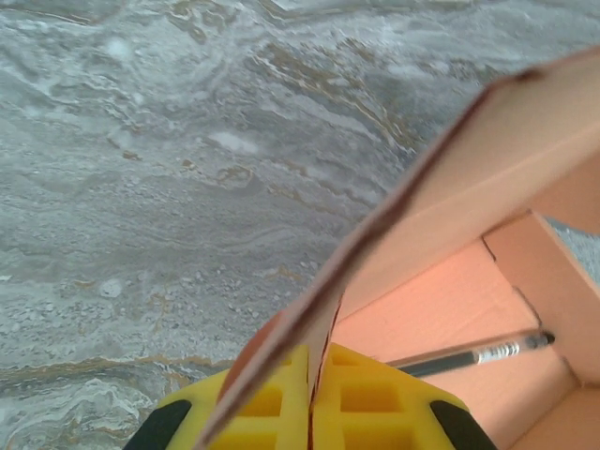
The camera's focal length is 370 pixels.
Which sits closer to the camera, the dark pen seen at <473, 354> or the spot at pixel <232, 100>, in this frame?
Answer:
Pretty sure it's the dark pen seen at <473, 354>.
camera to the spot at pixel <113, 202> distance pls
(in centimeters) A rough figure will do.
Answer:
21 cm.
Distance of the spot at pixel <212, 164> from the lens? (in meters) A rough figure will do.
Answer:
Roughly 0.23 m from the viewpoint.
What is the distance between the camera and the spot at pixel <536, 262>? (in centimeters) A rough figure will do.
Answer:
Roughly 21 cm.
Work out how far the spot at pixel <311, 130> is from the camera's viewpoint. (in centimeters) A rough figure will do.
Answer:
26 cm or so.
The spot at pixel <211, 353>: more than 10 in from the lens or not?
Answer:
No
